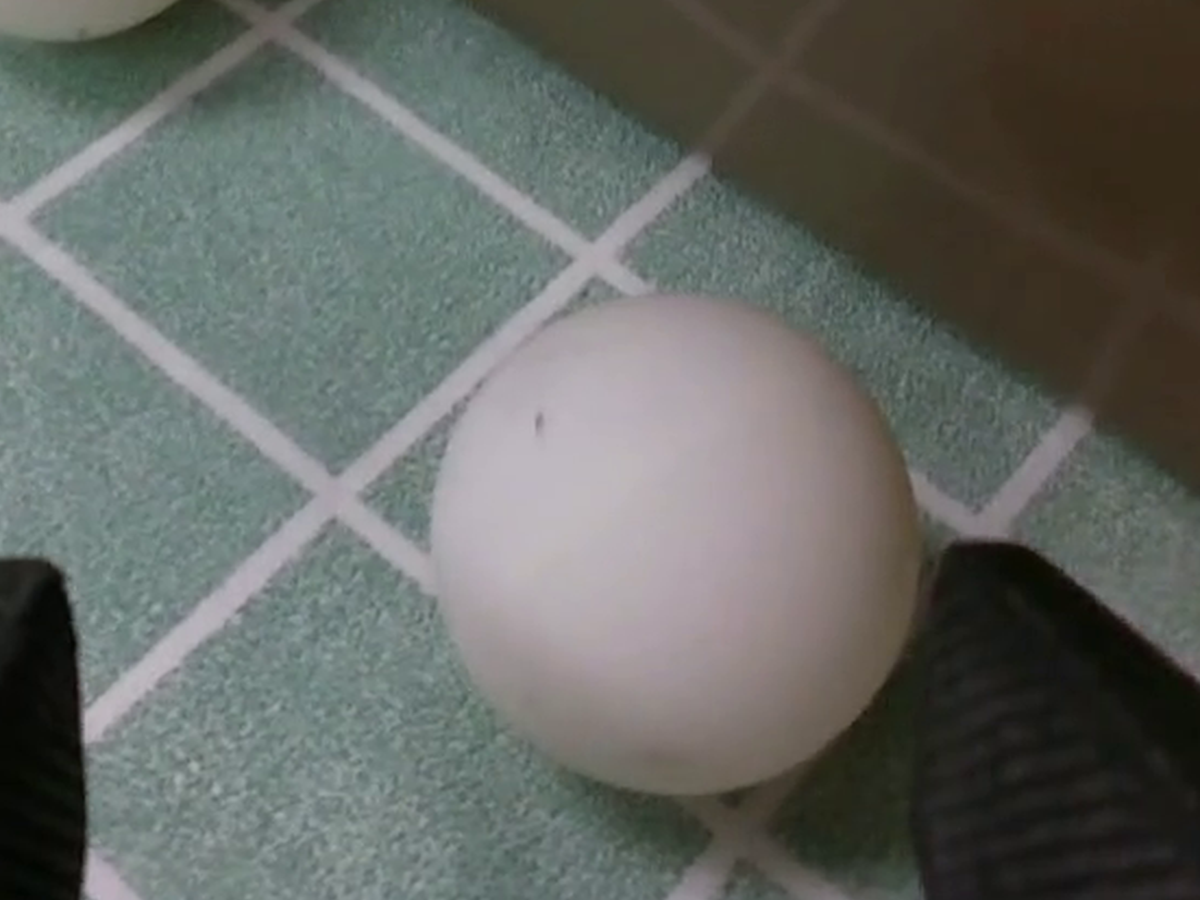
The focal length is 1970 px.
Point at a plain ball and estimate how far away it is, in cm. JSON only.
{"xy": [674, 524], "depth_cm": 14.9}
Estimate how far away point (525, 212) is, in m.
0.212
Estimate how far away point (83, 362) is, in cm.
19.6
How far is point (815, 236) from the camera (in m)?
0.210
